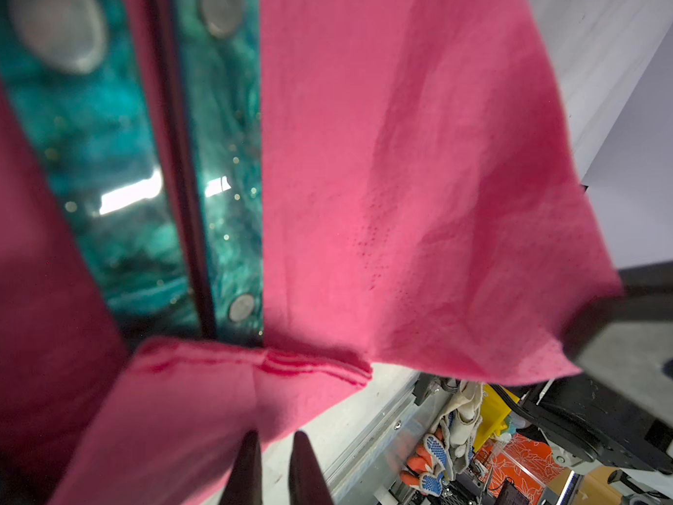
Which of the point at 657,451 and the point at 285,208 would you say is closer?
the point at 285,208

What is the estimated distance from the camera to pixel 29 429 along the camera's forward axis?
4.5cm

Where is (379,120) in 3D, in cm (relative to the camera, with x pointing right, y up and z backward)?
(0.7, 2.3, -6.6)

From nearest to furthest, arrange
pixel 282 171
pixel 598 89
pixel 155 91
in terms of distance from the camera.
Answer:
pixel 155 91
pixel 282 171
pixel 598 89

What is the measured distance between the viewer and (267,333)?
79mm

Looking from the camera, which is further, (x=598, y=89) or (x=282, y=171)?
(x=598, y=89)

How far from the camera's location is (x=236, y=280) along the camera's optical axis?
5.8 cm

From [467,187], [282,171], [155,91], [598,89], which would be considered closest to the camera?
[155,91]

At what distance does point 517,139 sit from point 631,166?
568 mm

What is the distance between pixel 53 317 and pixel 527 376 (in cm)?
10.6

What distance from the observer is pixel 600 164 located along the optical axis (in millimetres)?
534

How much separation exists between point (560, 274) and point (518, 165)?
0.03m

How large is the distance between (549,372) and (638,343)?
0.74 inches

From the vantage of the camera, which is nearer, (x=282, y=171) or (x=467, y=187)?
(x=282, y=171)

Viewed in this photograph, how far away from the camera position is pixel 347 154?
0.213 ft

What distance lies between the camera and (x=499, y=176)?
0.08m

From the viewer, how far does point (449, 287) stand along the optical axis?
94 mm

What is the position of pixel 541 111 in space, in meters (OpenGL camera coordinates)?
(0.037, 0.025, -0.071)

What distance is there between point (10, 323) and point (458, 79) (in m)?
0.08

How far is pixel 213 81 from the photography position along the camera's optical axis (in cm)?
4.0

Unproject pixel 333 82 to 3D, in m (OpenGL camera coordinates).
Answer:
(-0.001, 0.026, -0.056)

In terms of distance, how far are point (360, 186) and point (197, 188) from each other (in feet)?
0.12

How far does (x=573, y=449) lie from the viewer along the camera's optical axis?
31.0 cm
